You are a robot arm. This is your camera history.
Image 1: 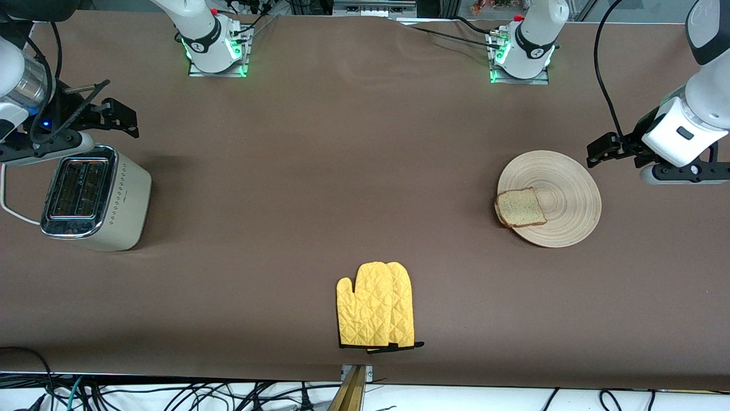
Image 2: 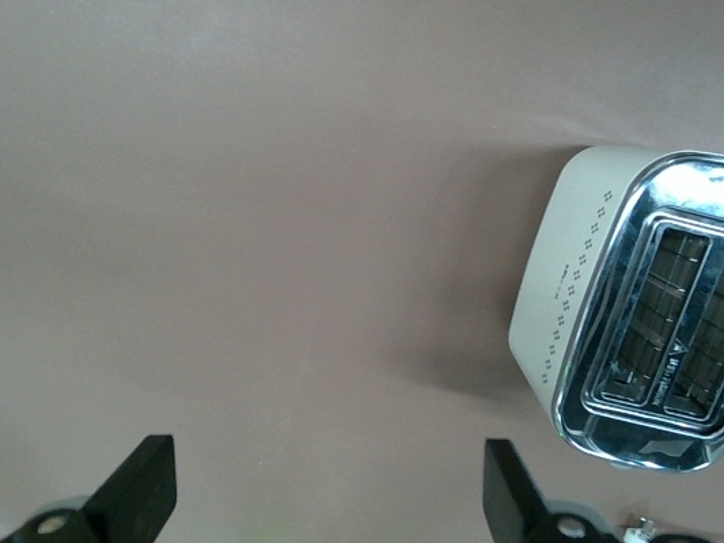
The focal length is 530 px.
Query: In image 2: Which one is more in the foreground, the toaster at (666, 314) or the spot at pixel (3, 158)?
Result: toaster at (666, 314)
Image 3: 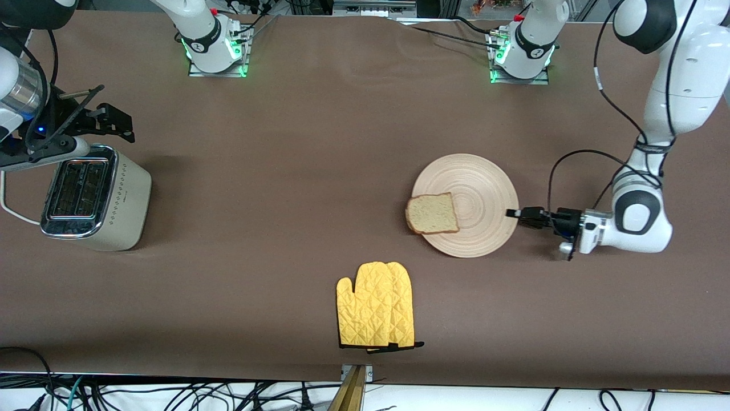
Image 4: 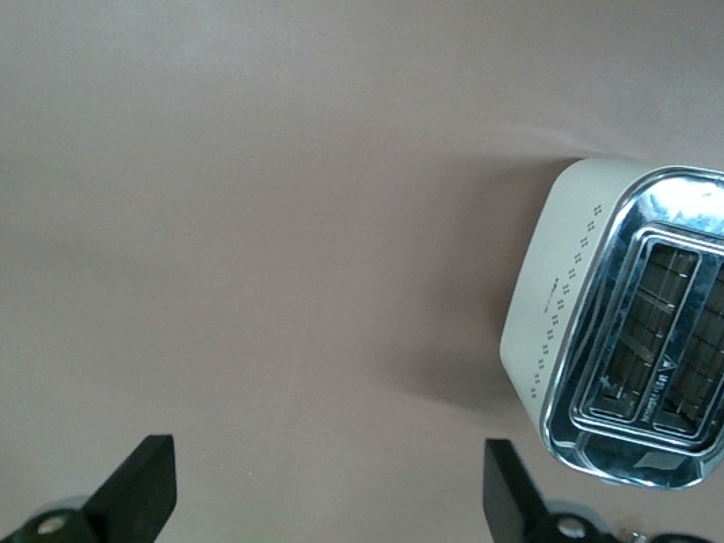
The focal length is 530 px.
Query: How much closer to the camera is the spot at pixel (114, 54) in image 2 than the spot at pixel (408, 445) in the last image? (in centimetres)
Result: 9.5
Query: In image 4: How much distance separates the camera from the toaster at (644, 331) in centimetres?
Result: 40.4
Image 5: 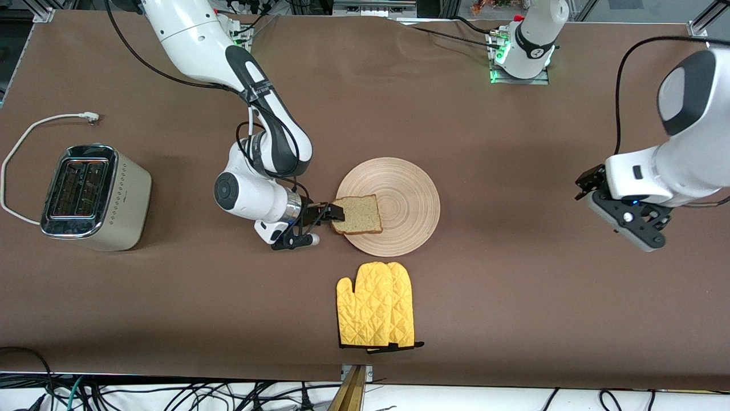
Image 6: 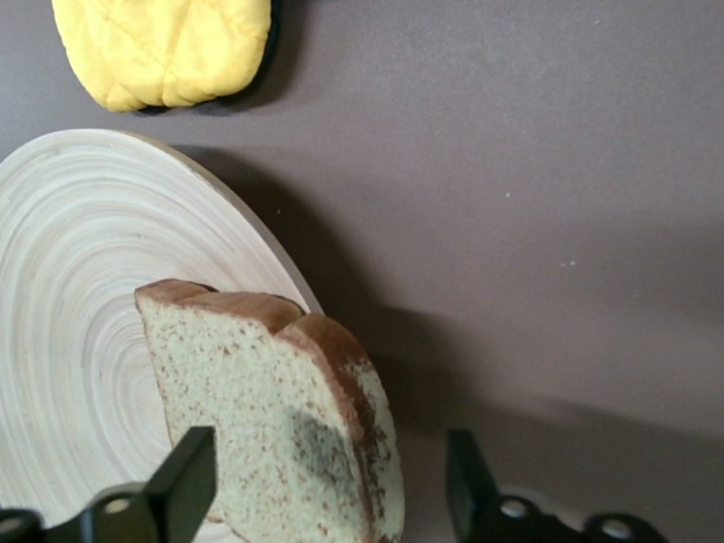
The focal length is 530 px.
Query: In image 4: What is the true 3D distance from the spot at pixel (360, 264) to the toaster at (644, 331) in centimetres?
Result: 27.7
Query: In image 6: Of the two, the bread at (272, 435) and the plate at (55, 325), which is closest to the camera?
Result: bread
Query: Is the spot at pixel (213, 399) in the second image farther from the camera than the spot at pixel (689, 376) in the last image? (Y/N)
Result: Y
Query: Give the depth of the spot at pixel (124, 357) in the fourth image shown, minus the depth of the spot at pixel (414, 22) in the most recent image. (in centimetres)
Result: 41.3
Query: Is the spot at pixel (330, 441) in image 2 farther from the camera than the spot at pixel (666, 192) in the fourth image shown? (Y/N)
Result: Y
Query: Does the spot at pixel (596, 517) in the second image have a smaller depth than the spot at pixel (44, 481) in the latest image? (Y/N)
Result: N
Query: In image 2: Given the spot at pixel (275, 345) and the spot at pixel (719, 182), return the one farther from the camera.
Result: spot at pixel (275, 345)
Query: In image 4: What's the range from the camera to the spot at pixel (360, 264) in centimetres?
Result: 56.3
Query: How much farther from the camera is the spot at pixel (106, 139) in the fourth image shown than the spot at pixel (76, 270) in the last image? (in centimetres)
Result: 25.5
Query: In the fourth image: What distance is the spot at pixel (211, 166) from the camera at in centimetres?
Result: 54.2
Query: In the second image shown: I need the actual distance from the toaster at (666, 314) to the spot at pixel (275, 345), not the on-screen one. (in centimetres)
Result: 38.9
